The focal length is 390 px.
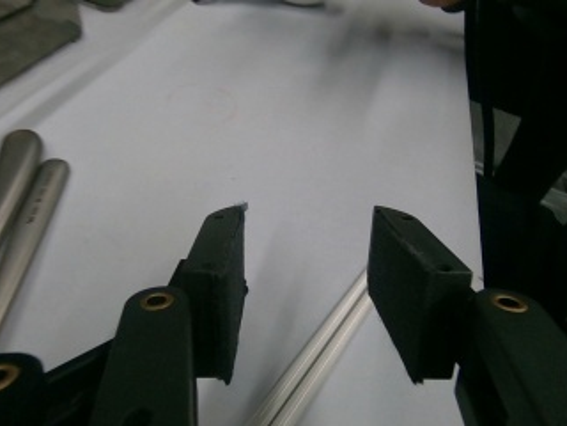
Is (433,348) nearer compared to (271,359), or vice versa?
(433,348)

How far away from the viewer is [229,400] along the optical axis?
0.13 metres

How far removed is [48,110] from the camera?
0.20 meters

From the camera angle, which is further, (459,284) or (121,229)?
(121,229)

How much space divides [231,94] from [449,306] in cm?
19.7

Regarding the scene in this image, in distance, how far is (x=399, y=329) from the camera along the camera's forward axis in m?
0.09

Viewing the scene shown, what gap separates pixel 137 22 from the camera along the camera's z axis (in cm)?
26.9

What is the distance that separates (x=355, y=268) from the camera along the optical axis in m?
0.17

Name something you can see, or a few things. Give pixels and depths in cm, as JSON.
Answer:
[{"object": "chopsticks", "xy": [316, 354], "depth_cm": 14.5}]

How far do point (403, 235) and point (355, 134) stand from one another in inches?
6.34

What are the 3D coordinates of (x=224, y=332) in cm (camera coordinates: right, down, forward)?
(-1.2, 2.4, 7.6)

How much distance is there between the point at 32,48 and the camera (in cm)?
20.7

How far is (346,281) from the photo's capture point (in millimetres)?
169

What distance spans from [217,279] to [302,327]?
0.285 ft

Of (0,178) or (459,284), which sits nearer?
(459,284)

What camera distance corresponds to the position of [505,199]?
1.115 feet

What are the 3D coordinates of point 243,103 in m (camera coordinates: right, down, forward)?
(-0.024, -0.067, 0.234)

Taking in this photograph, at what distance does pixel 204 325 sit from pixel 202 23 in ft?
0.88
